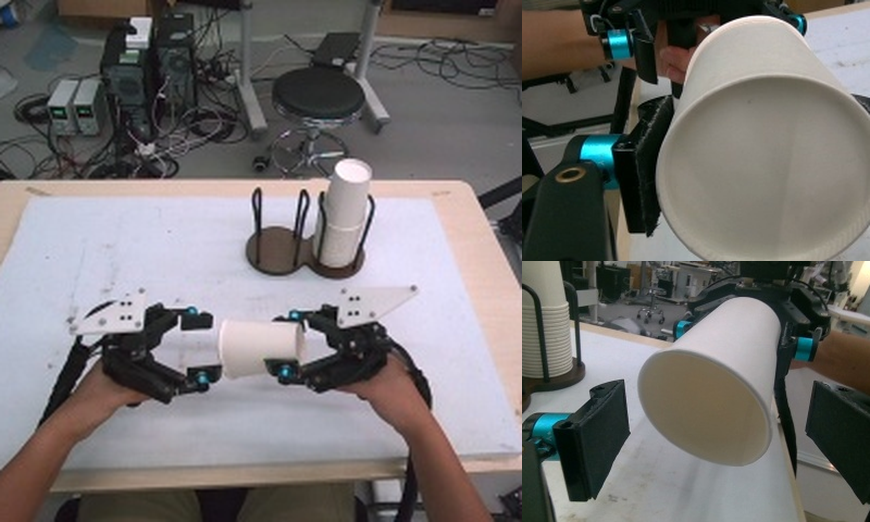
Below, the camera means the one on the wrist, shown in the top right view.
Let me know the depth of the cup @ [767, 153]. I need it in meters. 0.073 m
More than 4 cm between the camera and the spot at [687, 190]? yes
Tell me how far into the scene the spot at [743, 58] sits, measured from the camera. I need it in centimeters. 7.9 cm
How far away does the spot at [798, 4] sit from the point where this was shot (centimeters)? 170.9 cm
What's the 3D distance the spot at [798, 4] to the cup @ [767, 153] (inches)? 75.2 in
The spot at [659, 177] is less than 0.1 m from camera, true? yes
